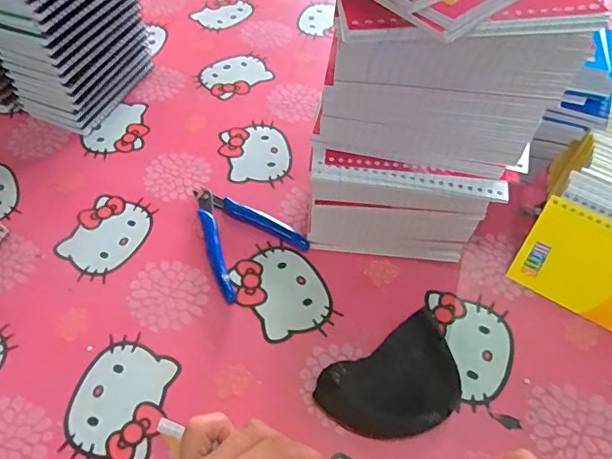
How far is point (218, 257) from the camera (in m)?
0.442
